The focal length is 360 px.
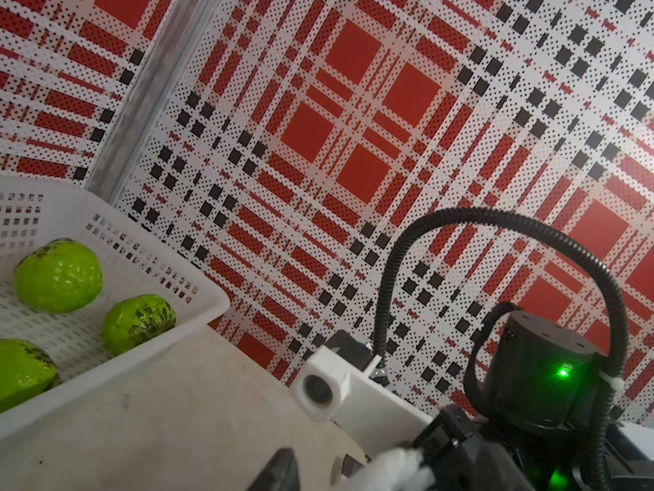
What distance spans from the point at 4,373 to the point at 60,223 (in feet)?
0.863

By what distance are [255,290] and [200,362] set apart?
16.5 centimetres

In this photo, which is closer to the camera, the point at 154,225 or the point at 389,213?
the point at 389,213

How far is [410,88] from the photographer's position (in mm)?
581

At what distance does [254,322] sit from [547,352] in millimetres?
548

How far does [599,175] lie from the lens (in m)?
0.513

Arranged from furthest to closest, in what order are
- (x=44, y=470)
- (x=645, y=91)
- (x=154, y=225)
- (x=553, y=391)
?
1. (x=154, y=225)
2. (x=645, y=91)
3. (x=44, y=470)
4. (x=553, y=391)

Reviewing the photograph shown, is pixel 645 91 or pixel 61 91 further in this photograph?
pixel 61 91

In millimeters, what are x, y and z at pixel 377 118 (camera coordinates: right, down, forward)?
(87, -194, 598)

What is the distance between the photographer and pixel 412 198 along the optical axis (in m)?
0.591

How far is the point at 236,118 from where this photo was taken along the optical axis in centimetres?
66.1

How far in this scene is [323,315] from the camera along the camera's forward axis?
25.30 inches

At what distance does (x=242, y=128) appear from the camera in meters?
0.660

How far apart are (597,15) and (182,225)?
2.447ft

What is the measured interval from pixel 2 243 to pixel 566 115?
0.755 m

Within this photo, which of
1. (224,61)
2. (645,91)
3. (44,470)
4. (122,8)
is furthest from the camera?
(224,61)

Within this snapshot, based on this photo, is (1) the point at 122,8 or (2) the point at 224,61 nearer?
(1) the point at 122,8

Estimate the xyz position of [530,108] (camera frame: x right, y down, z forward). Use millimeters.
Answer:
(319, -201, 535)

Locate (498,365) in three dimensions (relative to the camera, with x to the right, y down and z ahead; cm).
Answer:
(11.2, 7.3, 21.9)

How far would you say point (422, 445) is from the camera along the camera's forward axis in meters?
0.193

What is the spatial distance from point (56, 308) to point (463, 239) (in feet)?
1.753

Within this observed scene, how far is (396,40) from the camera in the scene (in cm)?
58.3

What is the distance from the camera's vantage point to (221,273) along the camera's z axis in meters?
0.687
